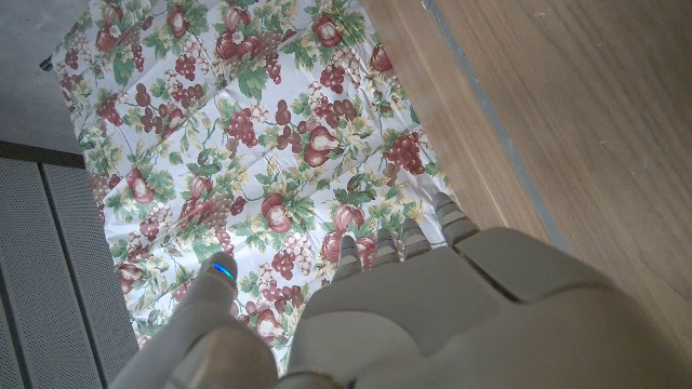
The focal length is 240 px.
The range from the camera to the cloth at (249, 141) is sixty-two centimetres.
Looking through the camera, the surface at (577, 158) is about seventeen centimetres away.
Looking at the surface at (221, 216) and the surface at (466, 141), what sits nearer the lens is the surface at (466, 141).
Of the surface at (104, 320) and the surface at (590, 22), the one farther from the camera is the surface at (104, 320).
